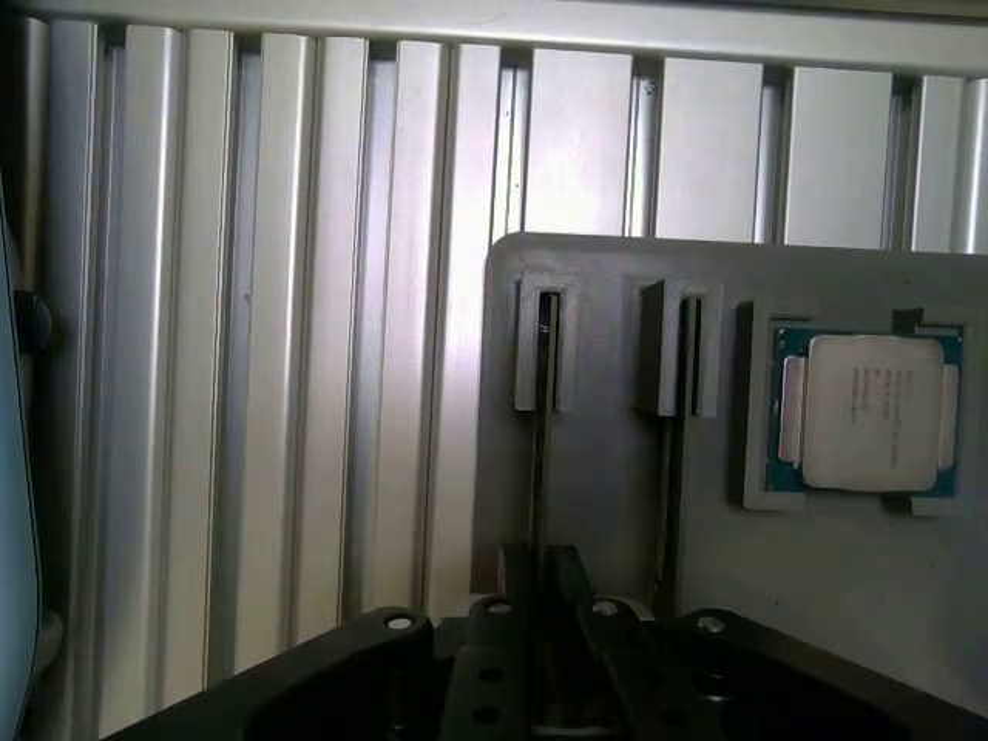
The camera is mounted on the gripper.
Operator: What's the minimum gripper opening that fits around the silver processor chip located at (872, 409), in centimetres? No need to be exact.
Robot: About 4cm, judging by the image.
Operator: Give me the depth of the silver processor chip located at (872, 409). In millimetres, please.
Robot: Roughly 163mm.
